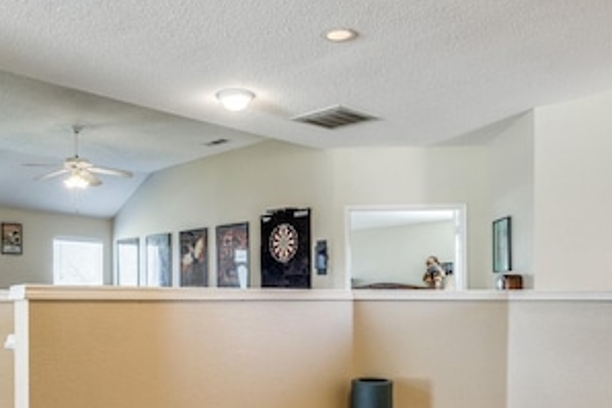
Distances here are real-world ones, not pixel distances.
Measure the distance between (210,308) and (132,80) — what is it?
7.90ft

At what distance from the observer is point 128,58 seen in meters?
4.10

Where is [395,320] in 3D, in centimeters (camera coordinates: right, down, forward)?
(53, 73, 366)

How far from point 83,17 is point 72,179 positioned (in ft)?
9.89

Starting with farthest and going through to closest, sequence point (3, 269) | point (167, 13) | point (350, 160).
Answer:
point (3, 269) > point (350, 160) > point (167, 13)

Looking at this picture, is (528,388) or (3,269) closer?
(528,388)

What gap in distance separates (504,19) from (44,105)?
164 inches

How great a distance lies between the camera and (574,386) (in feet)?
11.4

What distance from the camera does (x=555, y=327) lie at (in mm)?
3603

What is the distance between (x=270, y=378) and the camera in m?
3.02

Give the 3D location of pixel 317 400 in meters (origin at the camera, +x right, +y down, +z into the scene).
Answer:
(0.06, 1.12, 3.28)

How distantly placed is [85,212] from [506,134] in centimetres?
679

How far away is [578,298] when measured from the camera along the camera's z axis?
3552mm

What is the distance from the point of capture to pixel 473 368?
12.1 ft

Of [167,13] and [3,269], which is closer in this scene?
[167,13]

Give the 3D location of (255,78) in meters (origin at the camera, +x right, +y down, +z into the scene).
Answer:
(-0.40, -0.90, 4.60)

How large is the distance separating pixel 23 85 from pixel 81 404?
388 centimetres

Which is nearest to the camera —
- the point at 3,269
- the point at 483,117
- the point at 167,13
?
the point at 167,13

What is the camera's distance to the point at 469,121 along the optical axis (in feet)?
19.0

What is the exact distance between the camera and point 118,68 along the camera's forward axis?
426 cm

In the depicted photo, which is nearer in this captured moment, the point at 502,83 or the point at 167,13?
the point at 167,13

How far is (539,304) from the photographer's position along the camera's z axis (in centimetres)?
368

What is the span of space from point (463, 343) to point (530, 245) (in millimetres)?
1823
